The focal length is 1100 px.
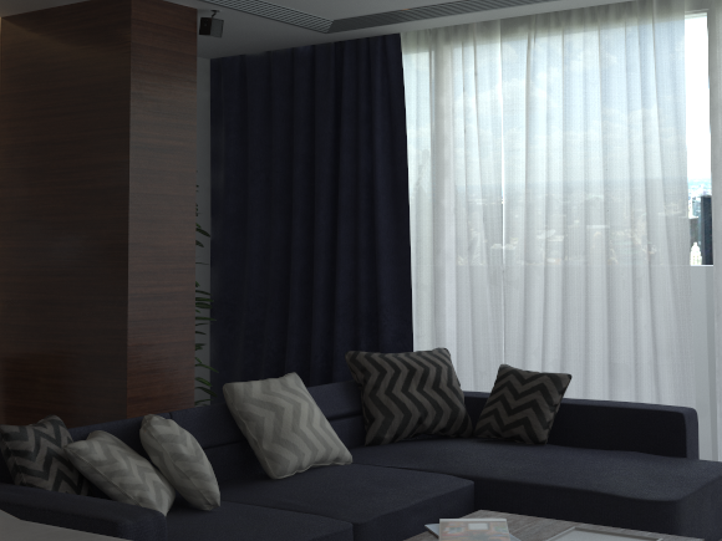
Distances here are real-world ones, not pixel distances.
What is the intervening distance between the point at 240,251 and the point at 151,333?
5.74ft

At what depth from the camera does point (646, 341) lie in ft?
18.9

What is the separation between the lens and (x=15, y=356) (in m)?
6.08

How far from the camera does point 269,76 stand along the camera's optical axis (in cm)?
720

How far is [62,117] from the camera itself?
586 cm

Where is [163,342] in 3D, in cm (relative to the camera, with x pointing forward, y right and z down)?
(576, -100, 36)

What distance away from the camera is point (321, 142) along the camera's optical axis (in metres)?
6.86

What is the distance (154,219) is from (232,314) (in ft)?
5.89

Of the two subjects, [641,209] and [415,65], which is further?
[415,65]

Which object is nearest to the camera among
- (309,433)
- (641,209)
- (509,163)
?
(309,433)

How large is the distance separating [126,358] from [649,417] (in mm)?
2539

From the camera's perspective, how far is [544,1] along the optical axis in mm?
5630

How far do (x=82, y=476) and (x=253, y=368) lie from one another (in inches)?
132

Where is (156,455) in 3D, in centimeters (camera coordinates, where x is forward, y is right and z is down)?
(405, -72, 65)

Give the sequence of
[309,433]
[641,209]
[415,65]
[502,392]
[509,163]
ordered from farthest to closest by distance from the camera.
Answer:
[415,65], [509,163], [641,209], [502,392], [309,433]

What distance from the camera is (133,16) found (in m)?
5.56

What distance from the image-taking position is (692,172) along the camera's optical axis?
18.6 feet

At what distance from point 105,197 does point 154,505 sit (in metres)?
2.25

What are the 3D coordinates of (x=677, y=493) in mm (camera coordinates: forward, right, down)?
(4259, 1228, 863)

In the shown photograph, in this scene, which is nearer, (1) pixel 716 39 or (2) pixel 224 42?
(1) pixel 716 39

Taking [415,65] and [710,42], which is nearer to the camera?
[710,42]

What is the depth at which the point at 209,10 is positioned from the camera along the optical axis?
5949 millimetres

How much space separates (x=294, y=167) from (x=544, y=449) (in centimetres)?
275
